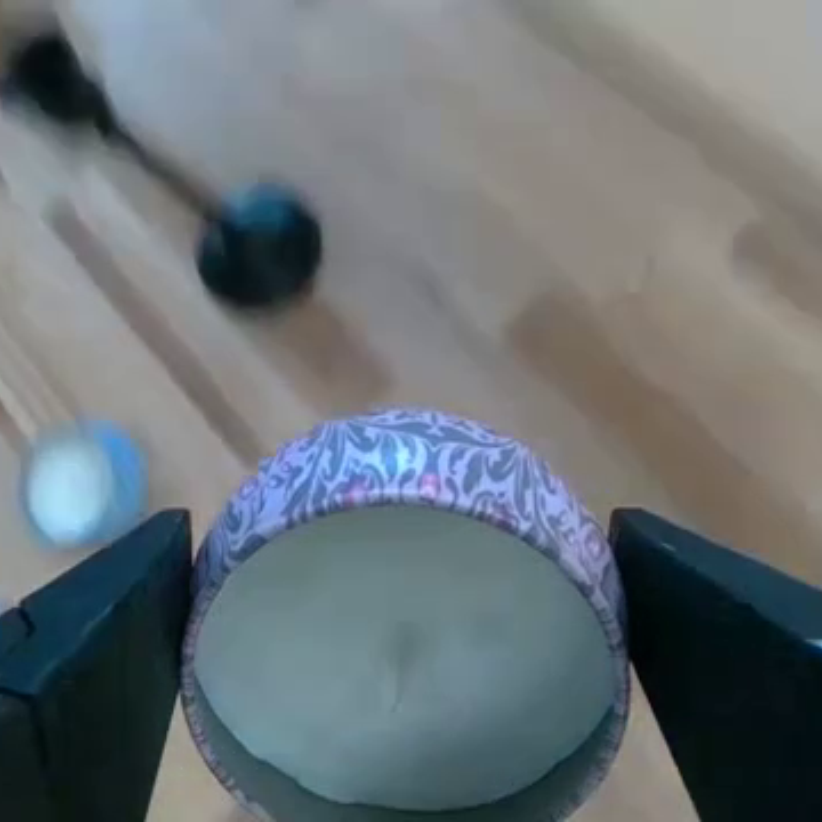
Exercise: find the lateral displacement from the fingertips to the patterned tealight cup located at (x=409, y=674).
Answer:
Left 0.2 centimeters.
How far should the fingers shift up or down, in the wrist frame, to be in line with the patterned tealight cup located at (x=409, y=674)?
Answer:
Down 1.1 centimeters.
